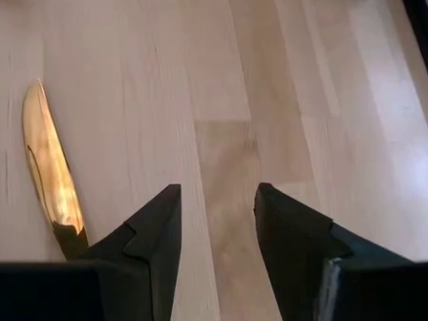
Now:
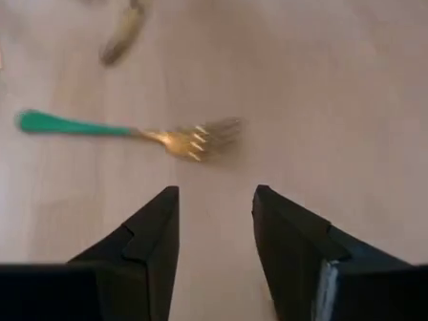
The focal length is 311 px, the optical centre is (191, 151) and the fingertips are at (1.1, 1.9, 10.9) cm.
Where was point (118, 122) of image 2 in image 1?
out of view
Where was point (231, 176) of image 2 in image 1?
[13, 15]
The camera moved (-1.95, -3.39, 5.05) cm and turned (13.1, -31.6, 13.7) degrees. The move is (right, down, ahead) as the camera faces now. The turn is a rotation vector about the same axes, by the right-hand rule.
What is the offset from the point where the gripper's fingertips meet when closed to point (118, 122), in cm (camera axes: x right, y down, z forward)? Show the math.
Same point in image 1: out of view, so can't triangulate
Estimated depth ~ 21.7 cm
Right of the camera = (x - centre x) * depth / focal length = (118 - 191) * 21.7 / 311 = -5.1 cm
Down from the camera = (y - centre y) * depth / focal length = (122 - 151) * 21.7 / 311 = -2.0 cm
Offset = (right, down, depth) - fingertips = (-5.1, -2.0, 21.7) - (1.1, 1.9, 10.9) = (-6.2, -3.9, 10.8) cm
If I closed now, would that point be between the fingertips? no
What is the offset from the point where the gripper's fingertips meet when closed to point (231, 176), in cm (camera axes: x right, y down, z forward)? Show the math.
Same point in image 1: (13, 15)
Lens distortion: small
With the camera's turn undone = (13, 15) rotated by (-13.1, 31.6, -13.7) degrees = (190, 125)
Shift in y = 125 - 176 = -51 px
Pixels from centre = 125 - 151 = -26 px
Depth = (focal length * move down - pixels from centre * move ahead) / shift = (311 * (-3.39) - (-26) * 5.05) / (-51) = (-1054.29 - (-131.3)) / (-51) = -922.99 / (-51) = 18.1 cm
Right of the camera = (x - centre x) * depth / focal length = (231 - 191) * 18.1 / 311 = 2.3 cm
Down from the camera = (y - centre y) * depth / focal length = (176 - 151) * 18.1 / 311 = 1.5 cm
Offset = (right, down, depth) - fingertips = (2.3, 1.5, 18.1) - (1.1, 1.9, 10.9) = (1.2, -0.4, 7.2) cm
If I closed now, would that point be between the fingertips? no
